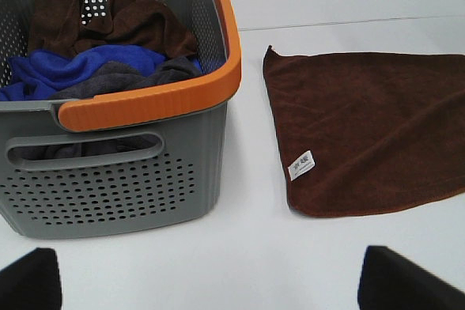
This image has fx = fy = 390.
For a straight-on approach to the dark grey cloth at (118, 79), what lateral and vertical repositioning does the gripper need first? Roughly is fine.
10 centimeters to the left / 1 centimeter up

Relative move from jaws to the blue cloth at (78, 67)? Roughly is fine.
15 centimeters to the left / 2 centimeters up / 37 centimeters forward

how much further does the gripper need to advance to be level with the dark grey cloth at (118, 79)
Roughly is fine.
37 centimeters

